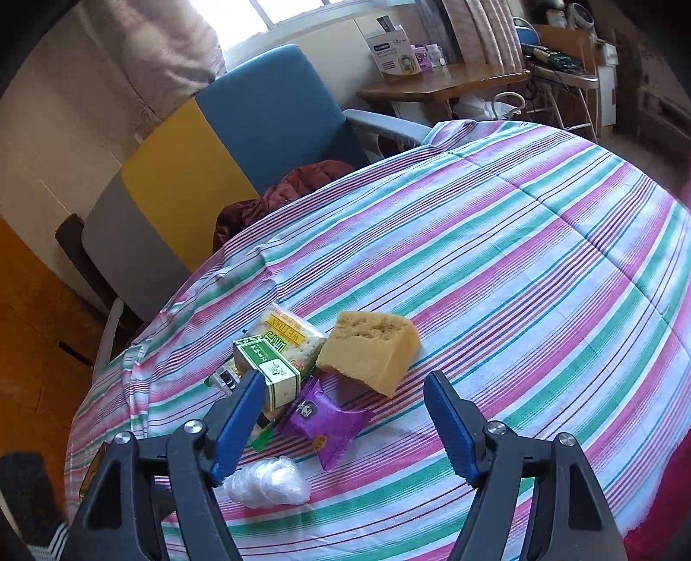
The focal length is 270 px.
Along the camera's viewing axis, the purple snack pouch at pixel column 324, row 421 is 17 centimeters out.
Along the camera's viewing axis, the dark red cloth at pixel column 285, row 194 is 49 centimeters out.
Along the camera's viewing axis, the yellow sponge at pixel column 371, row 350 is 19 centimeters out.
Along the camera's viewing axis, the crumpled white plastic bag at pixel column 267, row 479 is 15 centimeters out.
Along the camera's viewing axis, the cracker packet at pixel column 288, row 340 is 24 centimeters out.
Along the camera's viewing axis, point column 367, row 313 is 21 centimeters out.
